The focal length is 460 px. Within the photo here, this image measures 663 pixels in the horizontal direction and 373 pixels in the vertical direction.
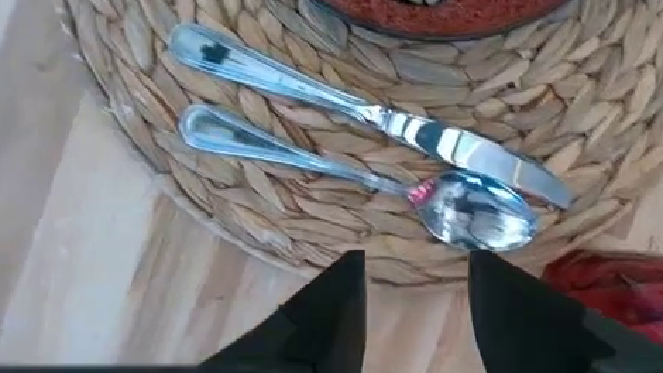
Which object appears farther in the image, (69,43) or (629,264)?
(69,43)

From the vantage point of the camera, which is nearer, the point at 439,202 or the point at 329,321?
the point at 329,321

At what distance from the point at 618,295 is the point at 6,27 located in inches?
12.11

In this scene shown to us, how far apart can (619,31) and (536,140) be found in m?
0.07

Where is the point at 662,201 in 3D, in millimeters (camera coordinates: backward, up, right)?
(-245, -8, 190)

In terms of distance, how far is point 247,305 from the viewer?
246 mm

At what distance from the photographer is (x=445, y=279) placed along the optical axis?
23.9 centimetres

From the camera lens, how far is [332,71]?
23.5 cm

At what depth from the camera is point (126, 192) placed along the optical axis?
24.4 centimetres

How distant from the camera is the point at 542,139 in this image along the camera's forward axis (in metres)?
0.23

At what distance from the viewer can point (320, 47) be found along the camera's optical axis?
0.23m

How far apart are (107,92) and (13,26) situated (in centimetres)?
5.6

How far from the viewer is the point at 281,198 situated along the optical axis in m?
0.24

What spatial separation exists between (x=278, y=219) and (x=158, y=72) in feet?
0.30

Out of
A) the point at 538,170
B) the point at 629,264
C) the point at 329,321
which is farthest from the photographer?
the point at 538,170

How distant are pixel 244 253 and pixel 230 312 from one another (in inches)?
1.28

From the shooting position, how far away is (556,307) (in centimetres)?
7.2

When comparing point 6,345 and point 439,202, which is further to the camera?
point 6,345

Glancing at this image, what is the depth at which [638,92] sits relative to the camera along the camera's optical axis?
23.3 cm

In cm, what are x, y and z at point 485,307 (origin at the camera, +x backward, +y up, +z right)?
(-9.1, -2.5, 3.2)

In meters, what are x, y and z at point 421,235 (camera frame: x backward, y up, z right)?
(-0.236, -0.025, 0.047)

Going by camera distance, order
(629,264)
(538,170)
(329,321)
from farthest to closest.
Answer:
1. (538,170)
2. (629,264)
3. (329,321)

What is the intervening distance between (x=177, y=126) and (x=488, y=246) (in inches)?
6.38
